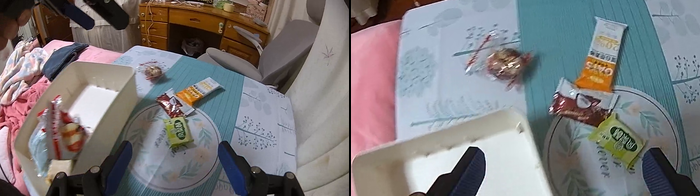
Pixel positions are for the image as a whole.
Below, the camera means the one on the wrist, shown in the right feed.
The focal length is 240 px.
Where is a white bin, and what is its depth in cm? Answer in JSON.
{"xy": [454, 140], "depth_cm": 27.7}
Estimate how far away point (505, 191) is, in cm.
29.0
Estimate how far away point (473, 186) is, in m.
0.10
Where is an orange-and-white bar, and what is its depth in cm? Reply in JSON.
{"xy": [601, 56], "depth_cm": 34.0}
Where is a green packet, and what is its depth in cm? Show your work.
Location: (619, 141)
Edges: (609, 154), (629, 128)
Apparent span = sqrt((629 - 609)**2 + (154 - 128)**2) = 33 px
Actual span ~ 4.4 cm
Distance = focal length * actual span / apparent span = 240 * 4.4 / 33 = 32.0 cm
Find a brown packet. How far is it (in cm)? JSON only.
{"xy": [582, 107], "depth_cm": 32.1}
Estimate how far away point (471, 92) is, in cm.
32.9
